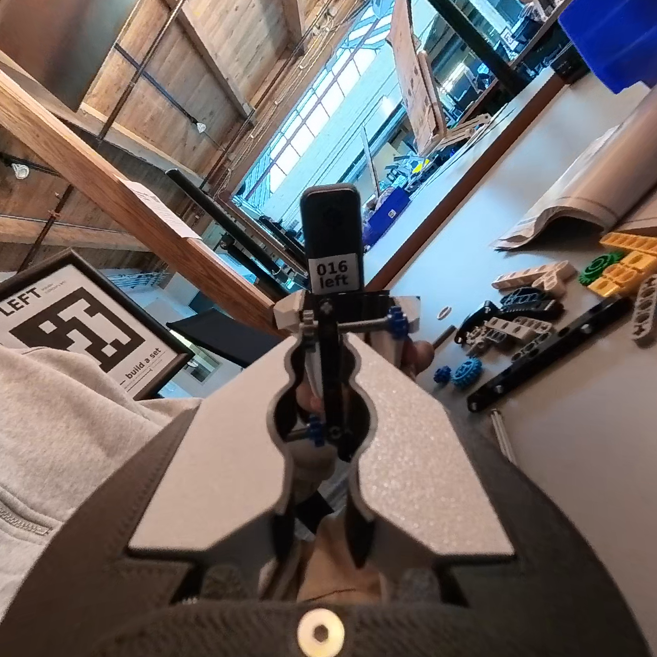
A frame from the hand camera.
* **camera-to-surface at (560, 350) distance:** 186 millimeters
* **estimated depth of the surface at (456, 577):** 57 millimeters
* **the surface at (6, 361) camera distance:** 331 millimeters
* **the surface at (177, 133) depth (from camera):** 5153 millimeters
